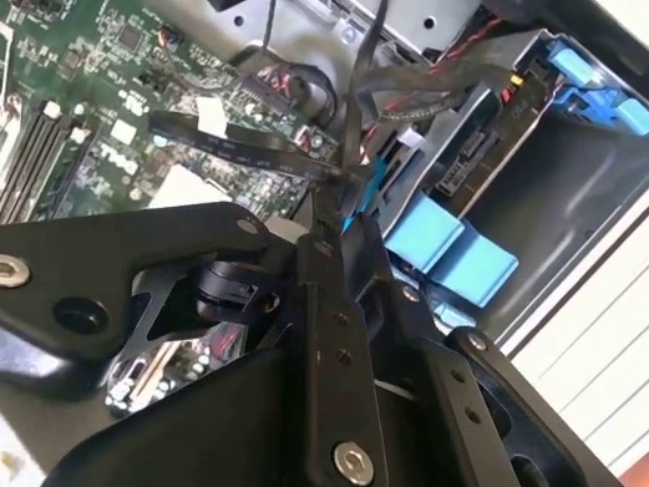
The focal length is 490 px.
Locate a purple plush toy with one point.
No purple plush toy in this image.

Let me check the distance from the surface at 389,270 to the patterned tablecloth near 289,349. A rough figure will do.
Can't see any patterned tablecloth.

Can you see the motherboard? (yes/no)
Yes.

Estimate how far from the lens the surface at 39,380 is. A rough figure will do.
About 7 cm.

